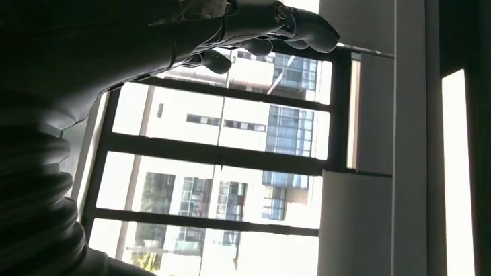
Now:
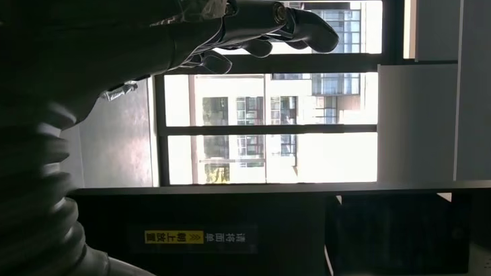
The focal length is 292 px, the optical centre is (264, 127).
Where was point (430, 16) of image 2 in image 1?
[369, 133]
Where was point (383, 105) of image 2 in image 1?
[326, 210]
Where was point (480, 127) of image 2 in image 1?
[413, 242]
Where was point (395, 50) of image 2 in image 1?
[339, 159]
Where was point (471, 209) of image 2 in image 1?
out of view
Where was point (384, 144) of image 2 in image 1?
[324, 251]
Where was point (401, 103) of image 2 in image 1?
[342, 210]
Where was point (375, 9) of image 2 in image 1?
[325, 119]
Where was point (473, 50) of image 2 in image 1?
[404, 169]
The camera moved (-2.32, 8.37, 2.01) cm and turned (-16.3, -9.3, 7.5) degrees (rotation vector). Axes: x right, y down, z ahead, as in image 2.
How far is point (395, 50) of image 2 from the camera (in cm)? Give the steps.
Same point in image 1: (339, 159)
Lens distortion: small
Without the rotation = (339, 159) rotated by (16.3, 9.3, -7.5) degrees = (392, 61)
Shift in y = 61 - 50 = 11 px
Pixels from centre = 61 - 127 = -66 px
Depth = (focal length * move down - pixels from centre * move ahead) / shift = (292 * 8.37 - (-66) * 2.01) / 11 = (2444.04 - (-132.66)) / 11 = 2576.7 / 11 = 234.2 cm
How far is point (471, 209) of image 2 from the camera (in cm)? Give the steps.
Same point in image 1: out of view, so can't triangulate
Estimated depth ~ 42.4 cm
